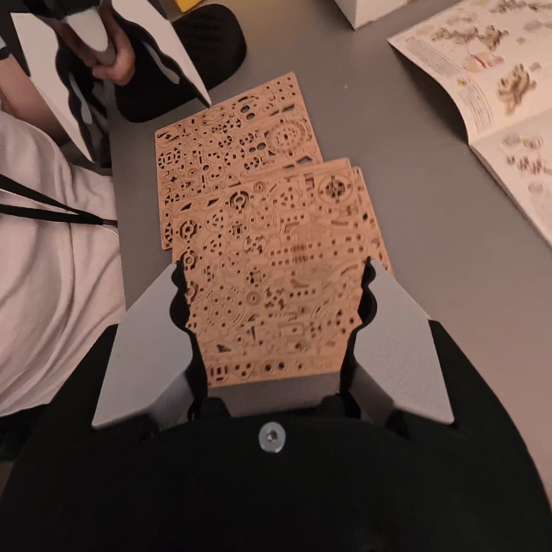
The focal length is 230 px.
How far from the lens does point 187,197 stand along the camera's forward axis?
0.251 m

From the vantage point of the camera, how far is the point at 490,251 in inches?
6.69

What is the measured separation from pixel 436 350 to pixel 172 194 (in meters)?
0.271

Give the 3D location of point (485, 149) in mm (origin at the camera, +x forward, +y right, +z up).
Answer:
(185, 168, 101)

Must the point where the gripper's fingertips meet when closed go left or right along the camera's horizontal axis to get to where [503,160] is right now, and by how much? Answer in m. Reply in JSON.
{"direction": "right", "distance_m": 0.178}

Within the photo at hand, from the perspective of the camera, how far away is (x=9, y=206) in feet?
0.737

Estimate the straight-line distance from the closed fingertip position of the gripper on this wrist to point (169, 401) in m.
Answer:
0.105

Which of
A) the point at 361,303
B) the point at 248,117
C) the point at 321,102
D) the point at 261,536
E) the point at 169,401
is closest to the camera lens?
the point at 261,536

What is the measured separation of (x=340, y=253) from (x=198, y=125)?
0.229m

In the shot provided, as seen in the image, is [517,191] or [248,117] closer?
[517,191]

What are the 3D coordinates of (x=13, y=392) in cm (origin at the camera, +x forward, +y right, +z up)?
(24.1, -27.3, -12.1)

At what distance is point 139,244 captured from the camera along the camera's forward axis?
0.253 metres

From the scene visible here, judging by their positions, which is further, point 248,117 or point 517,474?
point 248,117

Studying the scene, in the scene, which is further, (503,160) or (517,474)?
(503,160)

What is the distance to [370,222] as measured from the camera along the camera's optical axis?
7.71 inches

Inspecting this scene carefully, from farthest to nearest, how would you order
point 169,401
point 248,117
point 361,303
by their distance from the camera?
point 248,117, point 361,303, point 169,401

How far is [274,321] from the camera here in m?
0.192

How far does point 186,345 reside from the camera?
0.076 meters

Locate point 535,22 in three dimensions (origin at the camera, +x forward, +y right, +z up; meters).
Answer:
(0.189, 0.212, 0.206)

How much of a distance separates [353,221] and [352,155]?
0.071 m

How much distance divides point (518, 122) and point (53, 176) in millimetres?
473

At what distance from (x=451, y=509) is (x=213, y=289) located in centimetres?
19.4

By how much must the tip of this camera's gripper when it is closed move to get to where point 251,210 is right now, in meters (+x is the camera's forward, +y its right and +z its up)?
(0.069, -0.021, 0.050)

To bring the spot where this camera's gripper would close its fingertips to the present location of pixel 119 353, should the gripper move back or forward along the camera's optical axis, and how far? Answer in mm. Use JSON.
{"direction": "back", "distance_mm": 80}

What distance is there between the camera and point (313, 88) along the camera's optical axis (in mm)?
248

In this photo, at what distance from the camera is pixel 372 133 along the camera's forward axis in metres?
0.217

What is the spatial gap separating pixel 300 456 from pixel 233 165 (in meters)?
0.257
